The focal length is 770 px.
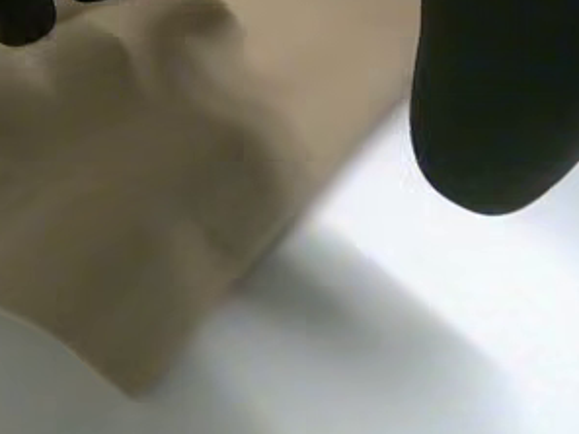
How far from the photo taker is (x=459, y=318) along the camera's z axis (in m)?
0.285

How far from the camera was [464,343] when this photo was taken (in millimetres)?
280

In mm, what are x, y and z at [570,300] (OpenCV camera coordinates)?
(97, 29, 289)

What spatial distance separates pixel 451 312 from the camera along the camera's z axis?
0.286 m

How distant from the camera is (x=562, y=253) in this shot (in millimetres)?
298

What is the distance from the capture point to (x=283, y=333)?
28.1 centimetres

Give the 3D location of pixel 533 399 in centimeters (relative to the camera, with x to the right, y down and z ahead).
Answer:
(7.8, 5.9, 27.0)

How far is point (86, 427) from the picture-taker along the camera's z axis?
0.268 meters

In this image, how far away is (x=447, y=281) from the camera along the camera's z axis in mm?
292

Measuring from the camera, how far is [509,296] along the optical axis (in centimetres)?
28.9

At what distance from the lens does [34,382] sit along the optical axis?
27.7cm

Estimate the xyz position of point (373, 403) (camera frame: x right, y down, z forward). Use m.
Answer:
(0.027, 0.062, 0.269)
